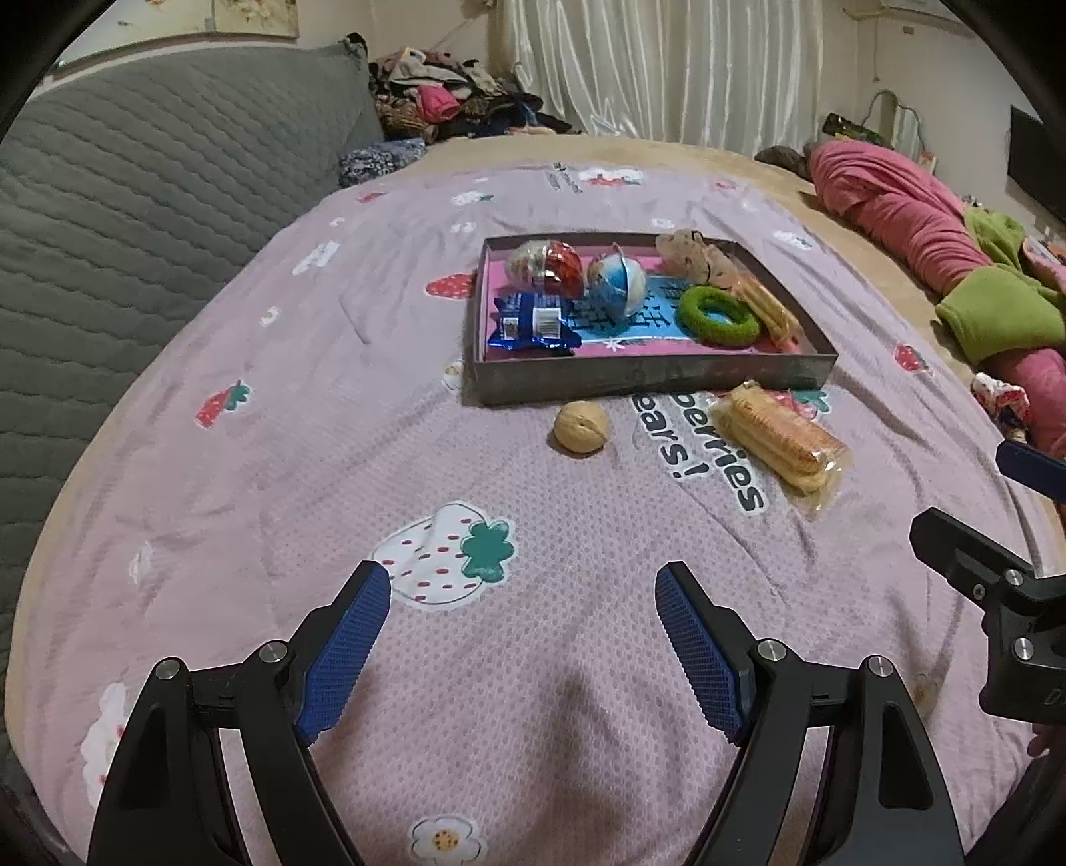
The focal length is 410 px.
Scanning the picture right to left like Arabic text, which would you reach first, the blue snack packet at [533, 324] or the wrapped biscuit pack at [783, 439]? the wrapped biscuit pack
An instruction says 'move ___ from the wrapped biscuit pack at [783, 439] to reach the blue snack packet at [533, 324]' in the camera's view. Which word would make it wrong, right or left? right
